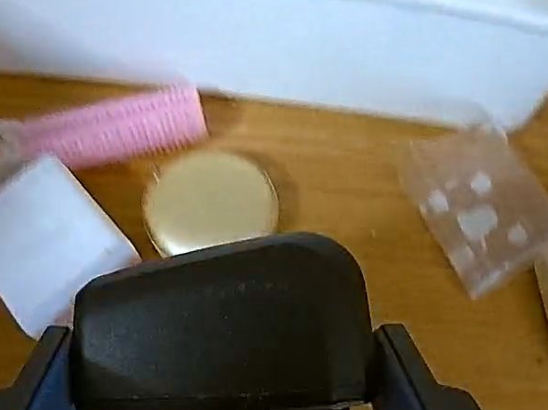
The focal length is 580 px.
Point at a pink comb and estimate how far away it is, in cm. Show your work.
Location: (126, 121)
Edges: (83, 106), (96, 167)
Apparent span = sqrt((96 - 83)**2 + (167 - 106)**2) = 62 px
True span ~ 2.8 cm
Distance from the camera = focal length * true span / apparent span = 580 * 2.8 / 62 = 26.2 cm
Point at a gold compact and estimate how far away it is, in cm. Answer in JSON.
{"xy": [211, 202], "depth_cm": 22.9}
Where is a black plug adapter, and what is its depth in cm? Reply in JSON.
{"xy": [219, 321], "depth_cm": 10.3}
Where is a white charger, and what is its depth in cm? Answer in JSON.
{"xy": [42, 237], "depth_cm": 21.1}
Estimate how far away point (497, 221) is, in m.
0.21
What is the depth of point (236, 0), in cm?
20.4
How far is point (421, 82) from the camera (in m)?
0.22
